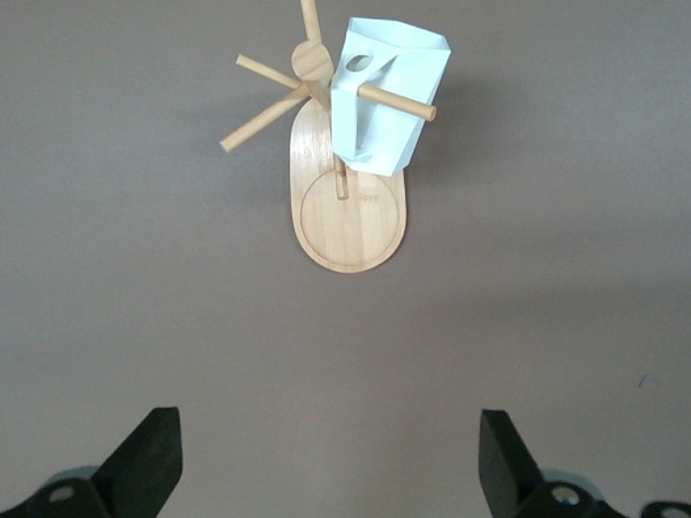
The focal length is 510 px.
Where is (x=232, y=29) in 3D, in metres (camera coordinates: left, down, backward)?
(0.133, -0.271, -0.597)

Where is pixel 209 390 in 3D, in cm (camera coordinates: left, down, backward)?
(17.7, 17.0, -66.8)

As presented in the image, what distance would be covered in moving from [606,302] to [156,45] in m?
0.63

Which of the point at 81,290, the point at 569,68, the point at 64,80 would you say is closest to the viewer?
the point at 569,68

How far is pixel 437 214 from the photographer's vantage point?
613 mm

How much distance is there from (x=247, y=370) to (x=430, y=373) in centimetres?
23.5

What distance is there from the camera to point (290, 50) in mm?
597

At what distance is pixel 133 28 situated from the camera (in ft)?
1.98

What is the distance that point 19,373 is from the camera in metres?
0.68

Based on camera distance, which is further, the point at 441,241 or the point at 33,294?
the point at 33,294

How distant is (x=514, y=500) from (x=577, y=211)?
0.55 m

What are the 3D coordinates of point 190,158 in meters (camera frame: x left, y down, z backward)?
(0.189, -0.124, -0.624)

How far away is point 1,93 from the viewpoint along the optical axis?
24.64 inches

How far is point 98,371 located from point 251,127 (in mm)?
470

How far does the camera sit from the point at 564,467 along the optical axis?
0.65 m

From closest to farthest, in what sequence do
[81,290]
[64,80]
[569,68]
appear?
1. [569,68]
2. [64,80]
3. [81,290]

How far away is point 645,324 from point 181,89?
636mm

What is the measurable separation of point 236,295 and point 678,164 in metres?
0.56

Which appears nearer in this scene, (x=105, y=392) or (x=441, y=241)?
(x=441, y=241)

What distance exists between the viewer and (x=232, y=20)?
596 millimetres

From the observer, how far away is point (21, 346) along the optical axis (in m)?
0.68

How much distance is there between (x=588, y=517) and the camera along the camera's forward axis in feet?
0.32

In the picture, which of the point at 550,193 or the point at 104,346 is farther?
the point at 104,346
